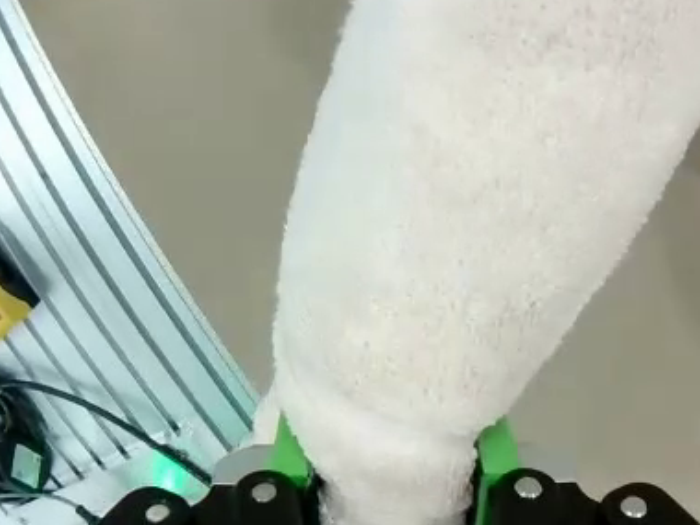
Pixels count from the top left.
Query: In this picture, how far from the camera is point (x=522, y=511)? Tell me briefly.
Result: Point (x=522, y=511) appears at a camera distance of 10.1 centimetres.
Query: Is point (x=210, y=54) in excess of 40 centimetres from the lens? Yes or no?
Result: no
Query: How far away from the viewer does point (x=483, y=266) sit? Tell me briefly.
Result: The range from the camera to point (x=483, y=266) is 9.3 centimetres.
